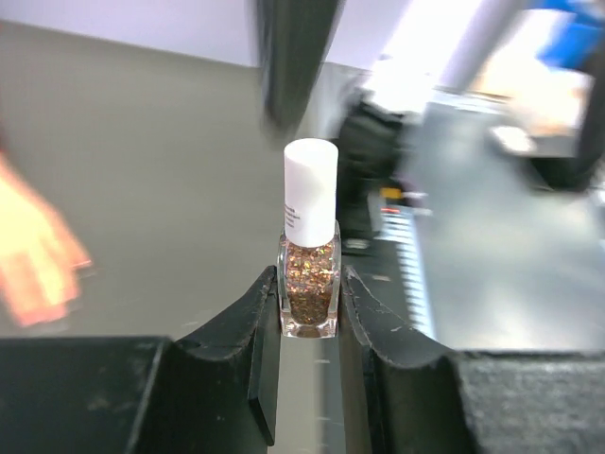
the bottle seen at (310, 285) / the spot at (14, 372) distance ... 8.7cm
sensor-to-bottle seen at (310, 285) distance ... 11.5cm
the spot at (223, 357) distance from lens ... 6.3cm
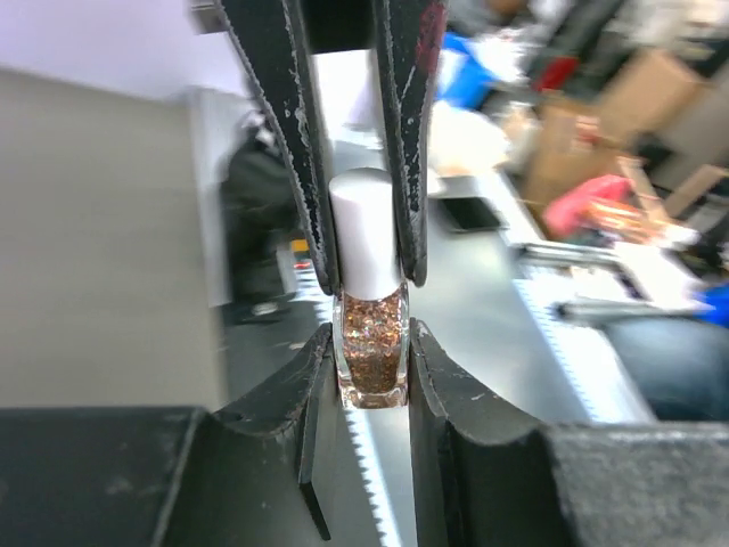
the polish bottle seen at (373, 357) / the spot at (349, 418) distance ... 33.7cm
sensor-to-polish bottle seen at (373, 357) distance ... 11.7cm
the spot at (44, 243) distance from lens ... 40.9cm
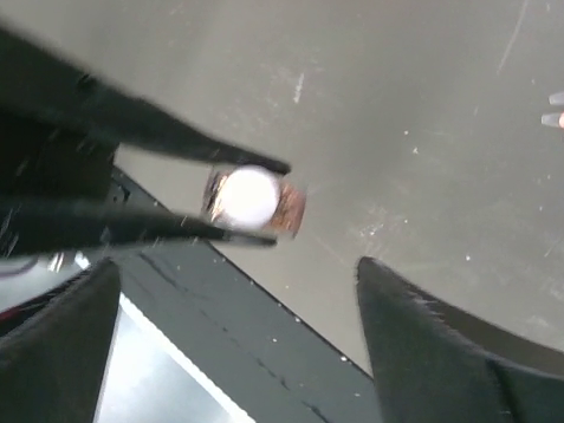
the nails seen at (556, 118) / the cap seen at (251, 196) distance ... 29.4cm
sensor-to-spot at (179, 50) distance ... 46.9cm
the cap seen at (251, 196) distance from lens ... 14.8cm
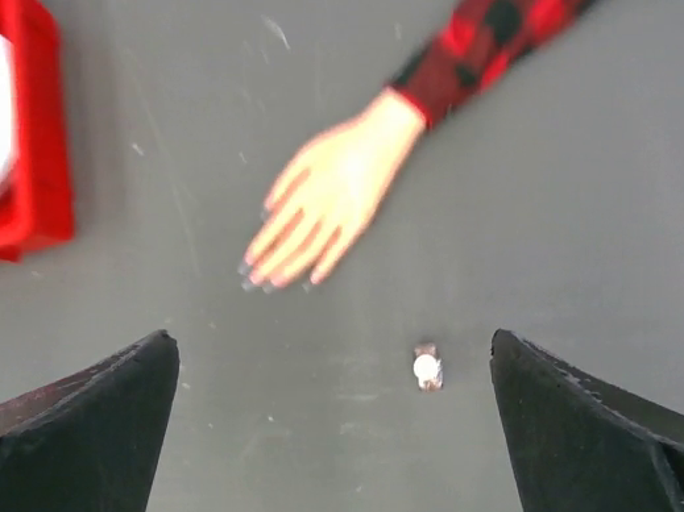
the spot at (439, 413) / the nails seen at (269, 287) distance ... 18.1cm
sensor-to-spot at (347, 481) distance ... 41.4cm
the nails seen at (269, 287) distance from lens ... 46.0cm
